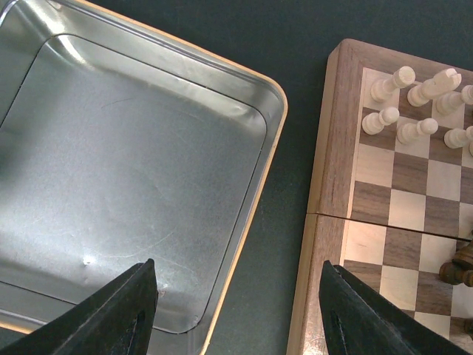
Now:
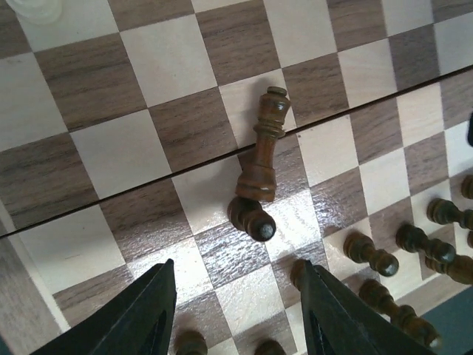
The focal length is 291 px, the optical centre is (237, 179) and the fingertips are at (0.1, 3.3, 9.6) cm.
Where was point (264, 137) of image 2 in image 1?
out of view
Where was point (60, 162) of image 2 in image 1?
[381, 198]
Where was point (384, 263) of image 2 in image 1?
out of view
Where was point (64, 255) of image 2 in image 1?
[360, 242]
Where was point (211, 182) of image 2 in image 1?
[438, 247]
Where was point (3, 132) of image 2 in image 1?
[368, 175]
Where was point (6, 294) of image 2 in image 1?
[328, 245]
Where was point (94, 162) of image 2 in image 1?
[393, 206]
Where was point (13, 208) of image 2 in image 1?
[354, 208]
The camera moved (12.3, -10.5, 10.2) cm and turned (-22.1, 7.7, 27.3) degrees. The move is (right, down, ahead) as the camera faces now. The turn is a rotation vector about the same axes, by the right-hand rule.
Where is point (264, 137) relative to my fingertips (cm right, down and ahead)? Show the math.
Same point in image 1: out of view, so can't triangulate
Depth ≈ 12.1 cm
Right of the camera = (x - centre x) × depth / focal length = (264 - 237) × 12.1 / 291 = 1.1 cm
Down from the camera = (y - centre y) × depth / focal length = (137 - 179) × 12.1 / 291 = -1.7 cm
From the fingertips = (right, down, depth) - fingertips = (1.1, -1.7, 12.1) - (0.1, 3.3, 9.6) = (1.0, -5.0, 2.5) cm
Would closing now pinch that exact spot? no
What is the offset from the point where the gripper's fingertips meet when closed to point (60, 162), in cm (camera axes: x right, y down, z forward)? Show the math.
Same point in image 1: (381, 198)
Lens distortion: small
Corrected for the turn = (381, 198) rotated by (22.1, -7.7, -27.3) degrees = (312, 25)
Parallax in x = 312 - 60 = 252 px
Pixels from centre = 312 - 237 = 75 px
Depth = (focal length × move right - pixels from centre × move ahead) / parallax = (291 × 12.3 - 75 × 10.2) / 252 = (3579.3 - 765) / 252 = 2814.3 / 252 = 11.2 cm
Right of the camera = (x - centre x) × depth / focal length = (60 - 237) × 11.2 / 291 = -6.8 cm
Down from the camera = (y - centre y) × depth / focal length = (162 - 179) × 11.2 / 291 = -0.7 cm
From the fingertips = (right, down, depth) - fingertips = (-6.8, -0.7, 11.2) - (0.1, 3.3, 9.6) = (-6.9, -4.0, 1.6) cm
Would closing now pinch that exact spot? no
